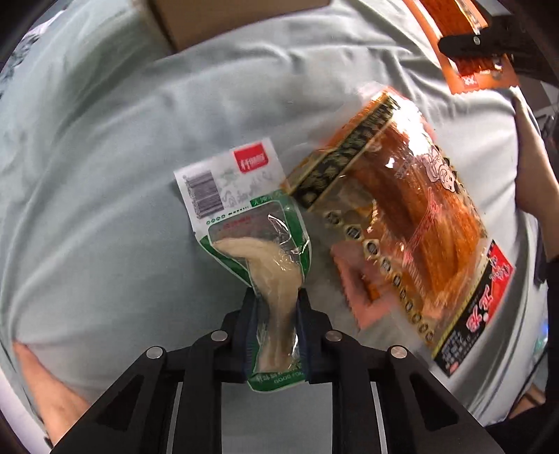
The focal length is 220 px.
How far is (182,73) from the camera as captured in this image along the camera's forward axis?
110 millimetres

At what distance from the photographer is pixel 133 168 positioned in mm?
105

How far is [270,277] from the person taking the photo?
0.106m

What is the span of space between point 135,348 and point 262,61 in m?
0.227

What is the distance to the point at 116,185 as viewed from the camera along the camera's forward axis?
10.4cm

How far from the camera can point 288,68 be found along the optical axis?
0.419ft

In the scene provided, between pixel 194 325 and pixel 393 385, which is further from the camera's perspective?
pixel 194 325

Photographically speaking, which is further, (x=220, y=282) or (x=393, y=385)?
(x=220, y=282)

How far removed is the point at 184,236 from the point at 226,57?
13.6cm

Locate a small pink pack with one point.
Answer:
(356,290)

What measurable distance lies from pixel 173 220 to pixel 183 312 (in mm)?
53

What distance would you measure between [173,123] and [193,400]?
0.142 metres

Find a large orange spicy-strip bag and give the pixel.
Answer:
[405, 223]

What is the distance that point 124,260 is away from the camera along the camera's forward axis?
4.21 inches

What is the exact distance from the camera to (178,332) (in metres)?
0.111

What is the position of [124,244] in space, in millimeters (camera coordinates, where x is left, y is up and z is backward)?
(93, -4, -107)

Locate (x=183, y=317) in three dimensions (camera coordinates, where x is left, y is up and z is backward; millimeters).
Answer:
(54, -45, -111)

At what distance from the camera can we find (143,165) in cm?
10.6
